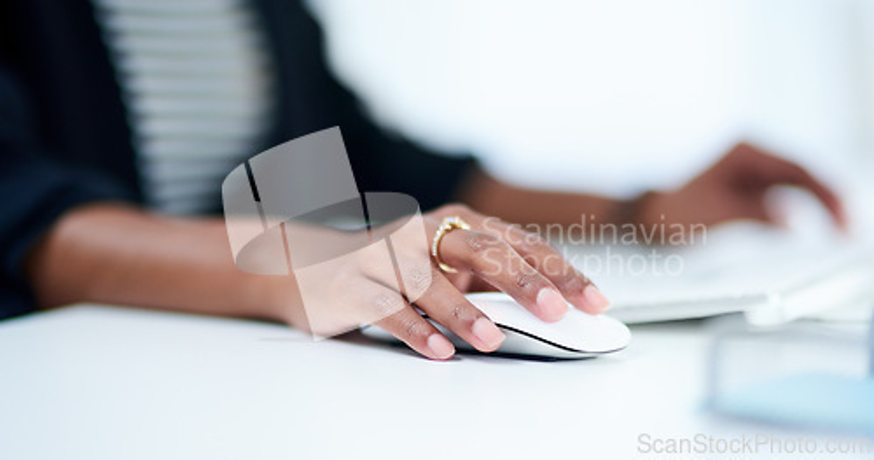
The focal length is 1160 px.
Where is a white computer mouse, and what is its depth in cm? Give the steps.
Location: (539, 331)
Edges: (367, 327), (630, 338)
Size in pixels = √((630 - 367)² + (338 - 327)²) = 263 px
Real size ≈ 10.3 cm
Depth = focal length · real size / size in pixels = 1160 · 10.3 / 263 = 45.4 cm
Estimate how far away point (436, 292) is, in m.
0.464
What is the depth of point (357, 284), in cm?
49.0
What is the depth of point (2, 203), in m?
0.600
